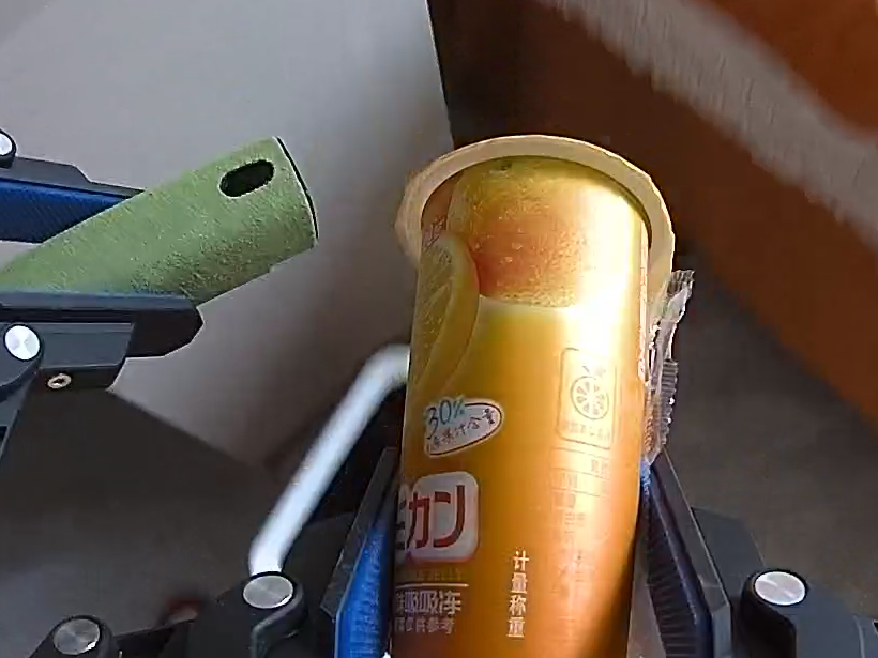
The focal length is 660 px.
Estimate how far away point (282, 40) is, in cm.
32.2
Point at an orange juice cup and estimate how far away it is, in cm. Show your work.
Location: (539, 245)
Opposite edges: (406, 409), (644, 412)
Apparent size = sqrt((644 - 406)^2 + (412 - 409)^2) = 238 px
Physical size ≈ 3.8 cm
Distance = focal length * physical size / apparent size = 660 * 3.8 / 238 = 10.5 cm
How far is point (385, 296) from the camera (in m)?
0.618
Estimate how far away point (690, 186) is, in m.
0.592
